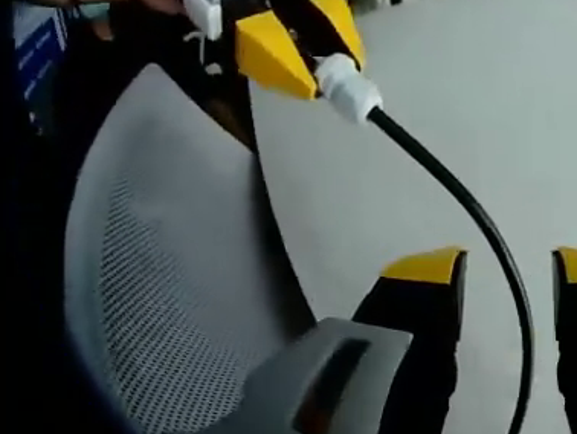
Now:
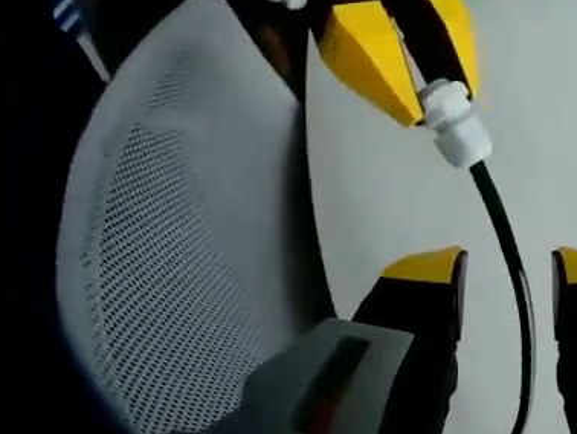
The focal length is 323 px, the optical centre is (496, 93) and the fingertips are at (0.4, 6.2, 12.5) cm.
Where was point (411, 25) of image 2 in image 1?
[300, 23]
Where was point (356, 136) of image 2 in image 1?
[306, 168]
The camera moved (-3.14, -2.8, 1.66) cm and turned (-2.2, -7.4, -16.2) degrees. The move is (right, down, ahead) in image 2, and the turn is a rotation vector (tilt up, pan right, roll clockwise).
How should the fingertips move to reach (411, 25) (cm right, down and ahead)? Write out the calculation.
Same point in image 1: (300, 23)
Lens distortion: too large to triangulate
Depth ≈ 13.4 cm
Right of the camera ≈ -3.7 cm
Down from the camera ≈ -2.9 cm
From the fingertips = (right, down, depth) − fingertips = (-3.7, -2.9, 13.4) − (0.4, 6.2, 12.5) = (-4.1, -9.1, 0.9) cm
Would the fingertips close on that exact spot? no
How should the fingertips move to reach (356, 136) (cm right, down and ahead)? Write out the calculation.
Same point in image 1: (306, 168)
Lens distortion: large, but it mostly cancels out here
With the camera's turn undone = (306, 168) rotated by (2.2, 7.4, 16.2) degrees = (348, 104)
Disparity in y = 104 − 136 = -32 px
Pixels from centre = 104 − 93 = 11 px
Depth = (focal length × move down − pixels from centre × move ahead) ÷ disparity = (323 × (-2.8) − 11 × 1.66) ÷ (-32) = (-904.4 − 18.26) ÷ (-32) = -922.66 ÷ (-32) = 28.8 cm
Right of the camera ≈ -13.4 cm
Down from the camera ≈ 4.1 cm
From the fingertips = (right, down, depth) − fingertips = (-13.4, 4.1, 28.8) − (0.4, 6.2, 12.5) = (-13.8, -2.1, 16.3) cm
Would the fingertips close on that exact spot? no
